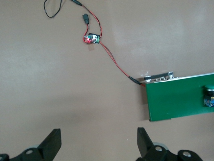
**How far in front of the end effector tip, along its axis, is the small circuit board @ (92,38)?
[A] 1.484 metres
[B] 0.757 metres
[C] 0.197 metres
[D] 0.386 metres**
D

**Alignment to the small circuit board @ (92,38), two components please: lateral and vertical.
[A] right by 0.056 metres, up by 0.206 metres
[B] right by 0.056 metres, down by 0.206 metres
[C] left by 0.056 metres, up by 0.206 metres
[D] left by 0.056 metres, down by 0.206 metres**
C

